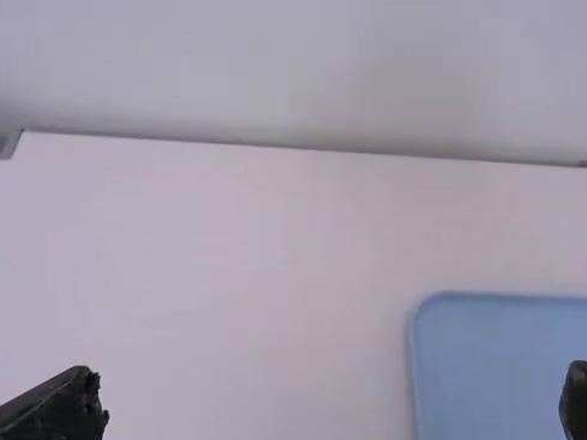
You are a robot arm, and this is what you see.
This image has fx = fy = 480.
Operator: Quick one: depth of the surface at 130,252?
Robot: about 14.7 inches
Operator: Give me the range from the camera to the surface at 352,200.
Robot: about 16.2 inches
Operator: Is the surface at 0,268 more in the foreground than the surface at 385,184?
Robot: yep
Operator: At what distance from the camera does the surface at 64,62 appear?
Robot: about 15.6 inches
Operator: What depth does the camera see the surface at 347,193 at?
Robot: about 16.3 inches
